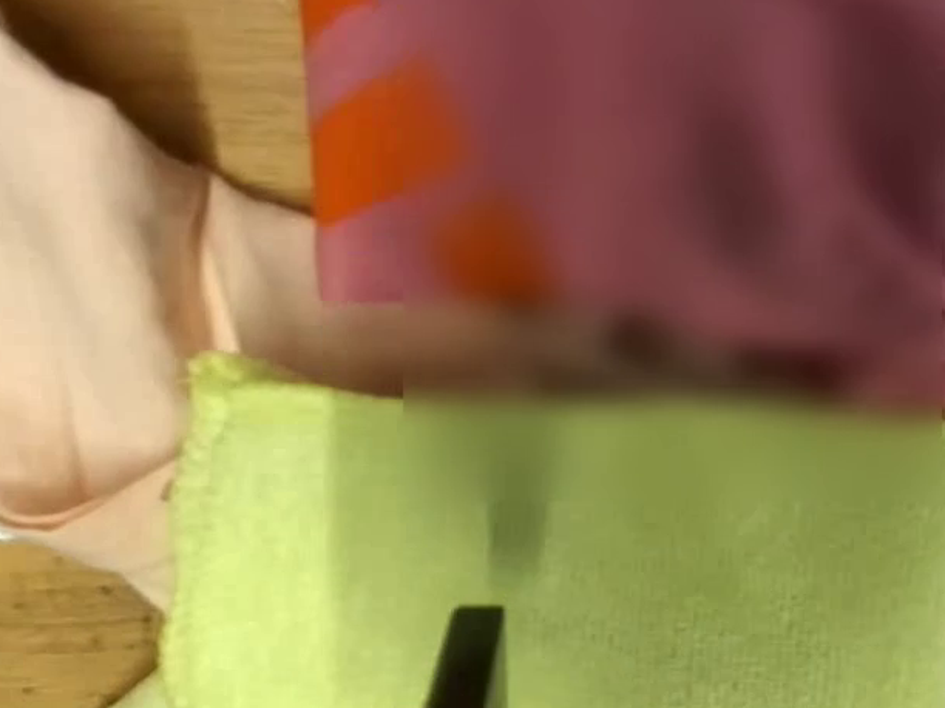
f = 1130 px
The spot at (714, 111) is 6 centimeters above the table.
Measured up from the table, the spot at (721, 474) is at 6 centimeters.
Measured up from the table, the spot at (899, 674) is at 7 centimeters.
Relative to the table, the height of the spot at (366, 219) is 6 centimeters.
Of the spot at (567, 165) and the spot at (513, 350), the spot at (567, 165) is higher.
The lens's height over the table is 23 centimeters.
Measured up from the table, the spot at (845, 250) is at 6 centimeters.
